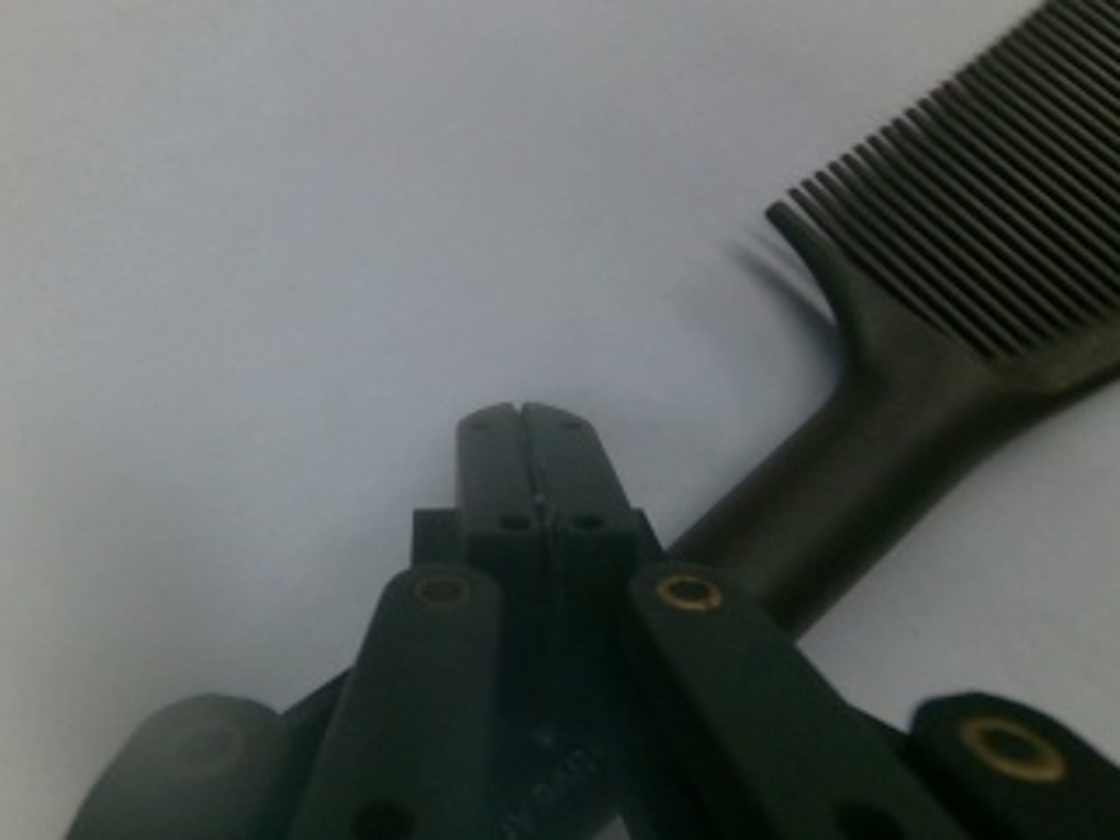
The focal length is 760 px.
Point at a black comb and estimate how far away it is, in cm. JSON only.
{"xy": [988, 236], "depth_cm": 11.6}
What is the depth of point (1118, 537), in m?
0.105
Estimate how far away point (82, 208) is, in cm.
13.2
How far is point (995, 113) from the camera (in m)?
0.122
